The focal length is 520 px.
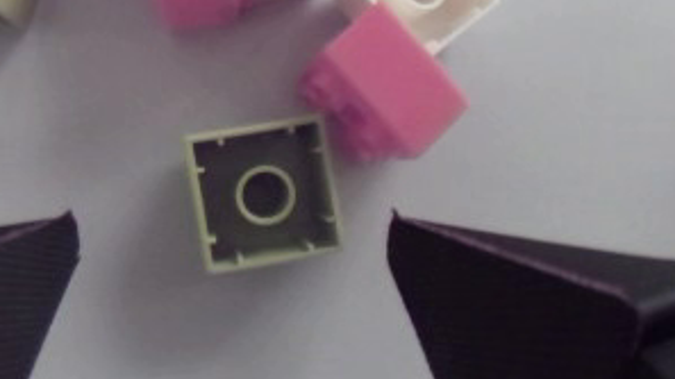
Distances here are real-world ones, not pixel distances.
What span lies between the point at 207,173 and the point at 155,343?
0.178 feet

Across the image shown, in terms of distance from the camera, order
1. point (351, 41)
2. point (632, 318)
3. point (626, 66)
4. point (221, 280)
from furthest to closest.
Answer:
point (626, 66) → point (221, 280) → point (351, 41) → point (632, 318)

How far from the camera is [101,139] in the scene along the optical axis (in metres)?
0.126

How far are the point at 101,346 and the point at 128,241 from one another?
32mm

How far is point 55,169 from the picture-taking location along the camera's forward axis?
0.124 meters

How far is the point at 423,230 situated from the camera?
0.106 metres

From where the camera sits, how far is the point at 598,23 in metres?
0.160

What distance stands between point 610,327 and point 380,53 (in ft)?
0.250

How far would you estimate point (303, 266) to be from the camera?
14.0 centimetres

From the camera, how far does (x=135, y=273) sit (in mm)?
130

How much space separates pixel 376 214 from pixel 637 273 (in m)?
0.087

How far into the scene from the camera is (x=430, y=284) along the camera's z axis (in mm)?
103

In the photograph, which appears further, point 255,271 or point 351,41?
point 255,271

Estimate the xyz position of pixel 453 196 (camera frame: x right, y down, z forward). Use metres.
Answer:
(0.034, 0.003, 0.149)

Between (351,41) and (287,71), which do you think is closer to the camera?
(351,41)

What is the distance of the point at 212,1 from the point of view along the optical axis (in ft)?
0.355

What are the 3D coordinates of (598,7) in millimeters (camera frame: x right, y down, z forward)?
(97, -59, 160)

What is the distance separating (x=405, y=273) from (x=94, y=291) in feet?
0.268

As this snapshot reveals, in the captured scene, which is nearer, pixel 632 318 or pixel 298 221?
pixel 632 318

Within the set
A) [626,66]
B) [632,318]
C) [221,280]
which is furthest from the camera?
[626,66]

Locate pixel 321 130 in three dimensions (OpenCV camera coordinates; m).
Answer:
(-0.004, -0.013, 0.116)

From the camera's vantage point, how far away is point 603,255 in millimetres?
74

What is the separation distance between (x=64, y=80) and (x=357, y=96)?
79 mm
